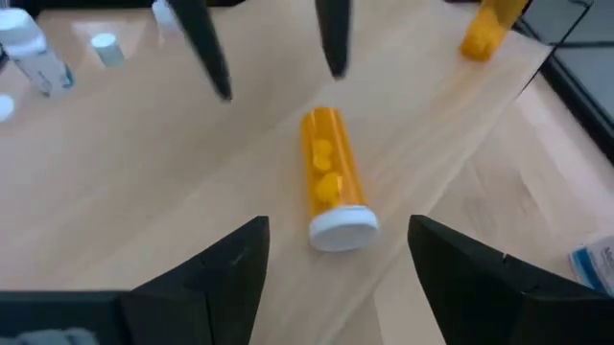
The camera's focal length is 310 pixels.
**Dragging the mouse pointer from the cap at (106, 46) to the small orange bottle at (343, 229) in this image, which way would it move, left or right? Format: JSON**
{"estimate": "right"}

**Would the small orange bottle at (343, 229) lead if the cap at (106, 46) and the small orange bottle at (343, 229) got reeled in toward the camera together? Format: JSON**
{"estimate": "yes"}

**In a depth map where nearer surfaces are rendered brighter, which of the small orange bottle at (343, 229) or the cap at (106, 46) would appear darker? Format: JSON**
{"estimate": "the cap"}

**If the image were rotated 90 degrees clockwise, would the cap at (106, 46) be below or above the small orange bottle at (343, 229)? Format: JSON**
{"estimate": "above"}

